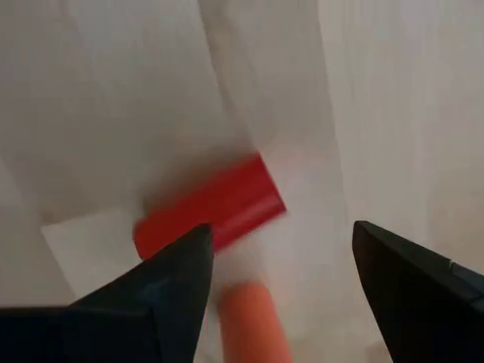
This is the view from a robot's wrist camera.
End effector frame, image vertical: up or down toward the orange cylinder block @ (254, 323)?
=> down
How far must you still advance to be level with the orange cylinder block @ (254, 323)?
=> 2.9 cm
